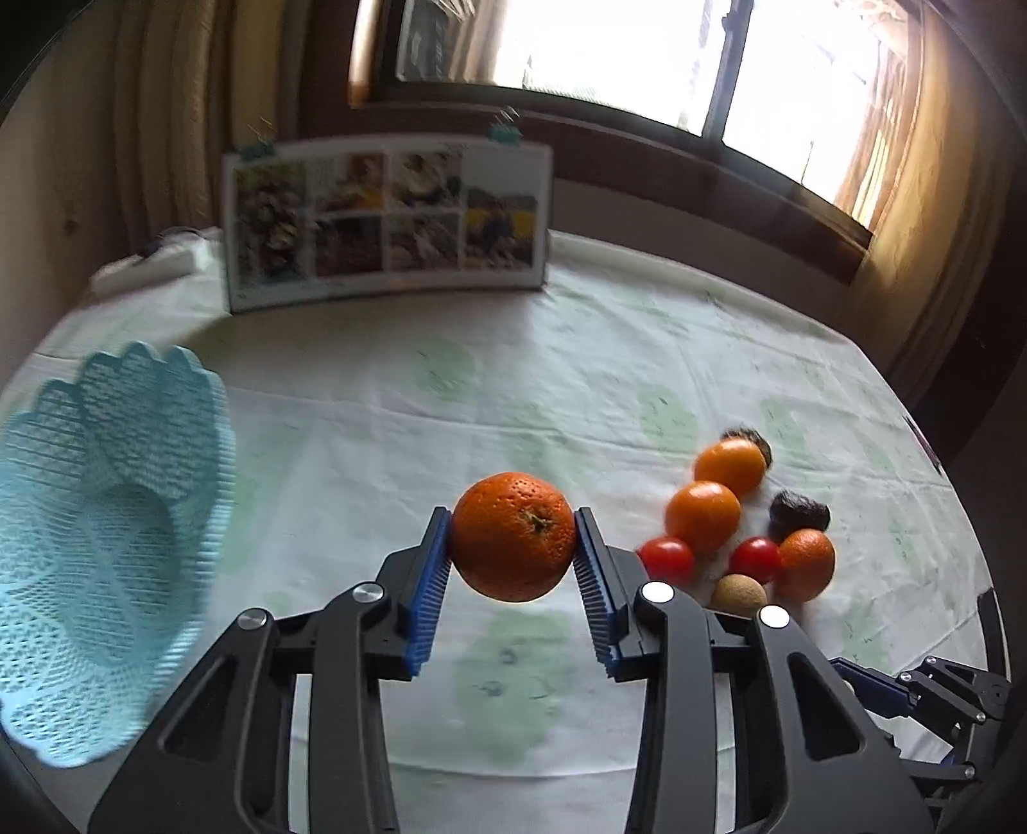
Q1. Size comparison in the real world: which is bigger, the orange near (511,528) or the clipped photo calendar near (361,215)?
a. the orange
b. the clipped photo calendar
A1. b

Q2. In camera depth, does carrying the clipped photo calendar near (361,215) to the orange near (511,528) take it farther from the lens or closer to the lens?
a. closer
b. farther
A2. a

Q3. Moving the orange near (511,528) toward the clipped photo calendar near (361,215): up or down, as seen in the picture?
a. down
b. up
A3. b

